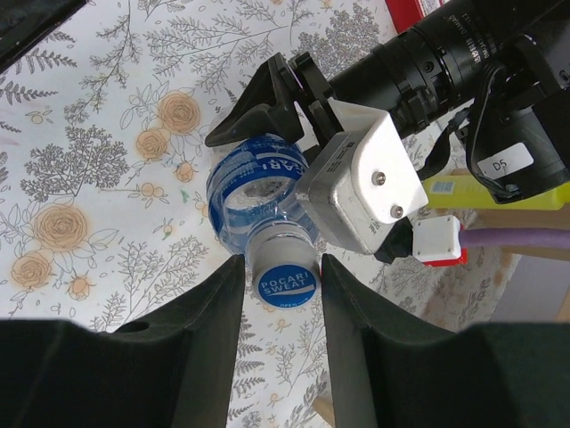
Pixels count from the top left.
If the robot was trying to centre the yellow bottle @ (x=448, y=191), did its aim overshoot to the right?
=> no
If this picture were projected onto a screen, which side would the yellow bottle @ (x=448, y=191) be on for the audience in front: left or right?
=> right
